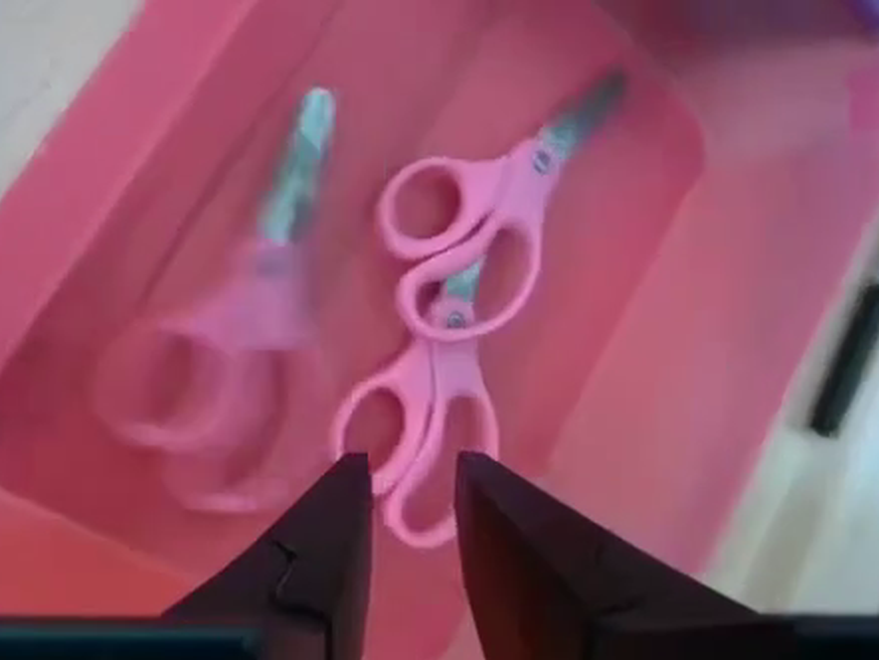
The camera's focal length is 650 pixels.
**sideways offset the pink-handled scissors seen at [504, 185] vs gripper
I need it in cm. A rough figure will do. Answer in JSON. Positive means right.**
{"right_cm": 4}

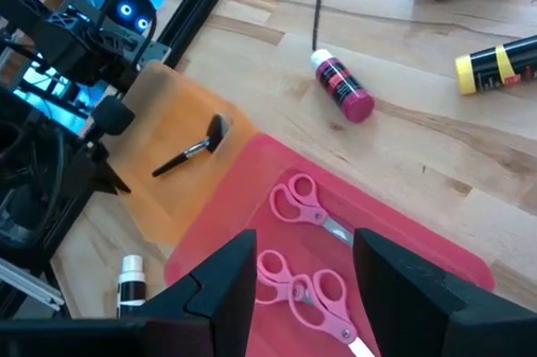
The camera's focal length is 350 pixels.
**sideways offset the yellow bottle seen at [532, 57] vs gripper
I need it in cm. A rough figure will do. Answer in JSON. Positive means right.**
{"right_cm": 19}

